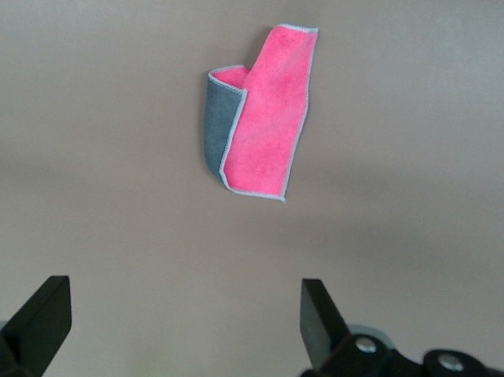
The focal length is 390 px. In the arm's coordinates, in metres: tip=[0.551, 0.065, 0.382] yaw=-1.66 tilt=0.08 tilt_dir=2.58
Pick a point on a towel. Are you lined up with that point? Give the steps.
Towel: pixel (257, 105)
Spot straight below the gripper: (215, 136)
Error right in the image ≈ 0.055 m
Error up in the image ≈ 0.040 m
Image right, in the arm's axes = (cos(yaw), sin(yaw)) = (cos(-1.66), sin(-1.66)) = (-0.089, -0.996)
Image up, in the arm's axes = (-sin(yaw), cos(yaw)) = (0.996, -0.089)
Move = error right · image right + error up · image up = 0.055 · (-0.089, -0.996) + 0.040 · (0.996, -0.089) = (0.035, -0.058) m
Goal = tip + move = (0.551, 0.065) + (0.035, -0.058) = (0.586, 0.007) m
Length of the move = √(0.035² + (-0.058)²) = 0.068 m
Lined up (within 0.02 m)? 0.068 ≥ 0.02, so no
